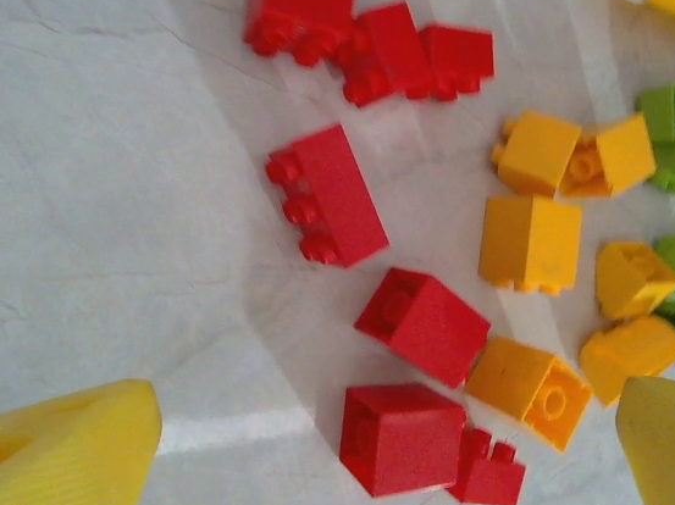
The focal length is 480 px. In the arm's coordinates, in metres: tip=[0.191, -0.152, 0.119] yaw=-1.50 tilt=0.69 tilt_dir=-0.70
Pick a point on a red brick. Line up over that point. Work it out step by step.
Red brick: pixel (409, 438)
Where the gripper would land: (250, 321)
Offset right in the picture ≈ 0.052 m
Offset up in the picture ≈ -0.044 m
Picture right, in the arm's axes = (cos(yaw), sin(yaw)) = (cos(-1.50), sin(-1.50)) = (0.071, -0.997)
Picture up, in the arm's axes = (-sin(yaw), cos(yaw)) = (0.997, 0.071)
Move = offset right × picture right + offset up × picture up = 0.052 × (0.071, -0.997) + (-0.044) × (0.997, 0.071) = (-0.040, -0.055) m
Goal = tip + move = (0.191, -0.152) + (-0.040, -0.055) = (0.151, -0.207) m
Length of the move = √((-0.040)² + (-0.055)²) = 0.068 m
Lined up before the move (within 0.02 m)? 0.068 ≥ 0.02, so no
